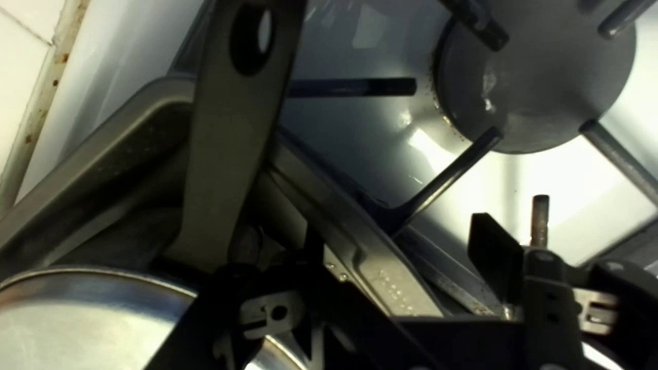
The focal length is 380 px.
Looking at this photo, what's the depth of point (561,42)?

15.5 cm.

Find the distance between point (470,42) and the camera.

16.4 cm.

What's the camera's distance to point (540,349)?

7.4 cm.

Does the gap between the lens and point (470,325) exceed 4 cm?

Yes.

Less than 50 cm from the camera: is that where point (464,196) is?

Yes.

